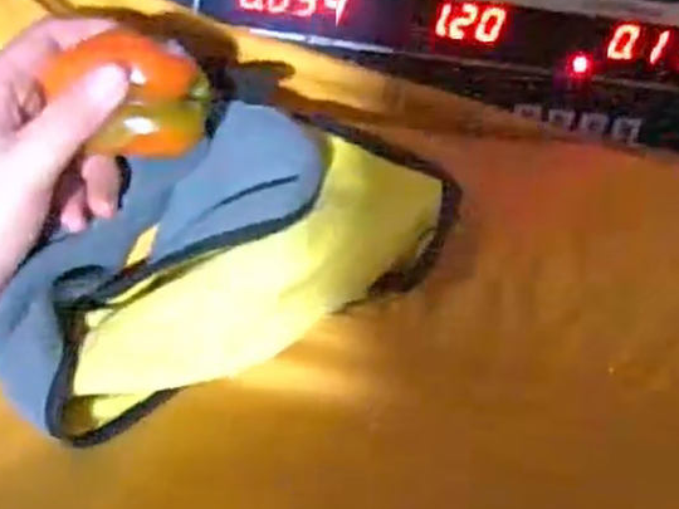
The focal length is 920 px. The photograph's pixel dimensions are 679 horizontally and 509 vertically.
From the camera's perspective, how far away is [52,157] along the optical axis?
343mm

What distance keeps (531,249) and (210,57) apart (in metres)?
0.171

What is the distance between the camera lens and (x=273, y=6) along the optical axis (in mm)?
437

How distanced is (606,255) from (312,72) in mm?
159

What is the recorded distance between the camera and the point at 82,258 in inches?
14.84

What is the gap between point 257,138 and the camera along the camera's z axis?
1.328 feet

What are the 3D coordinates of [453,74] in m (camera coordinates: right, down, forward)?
(0.051, -0.086, 0.455)

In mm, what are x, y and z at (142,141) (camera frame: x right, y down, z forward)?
(-80, -45, 362)

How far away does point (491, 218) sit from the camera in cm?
40.4

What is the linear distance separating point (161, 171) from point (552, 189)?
0.168 meters

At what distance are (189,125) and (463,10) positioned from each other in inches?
5.99

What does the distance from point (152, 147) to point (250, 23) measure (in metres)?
0.107

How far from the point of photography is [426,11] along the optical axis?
44.2cm

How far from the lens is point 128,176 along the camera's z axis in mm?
391

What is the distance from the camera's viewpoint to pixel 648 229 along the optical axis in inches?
15.41

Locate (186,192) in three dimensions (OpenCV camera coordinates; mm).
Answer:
(-69, -27, 402)

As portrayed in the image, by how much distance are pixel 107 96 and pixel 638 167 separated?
222 mm

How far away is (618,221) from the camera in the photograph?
396 millimetres
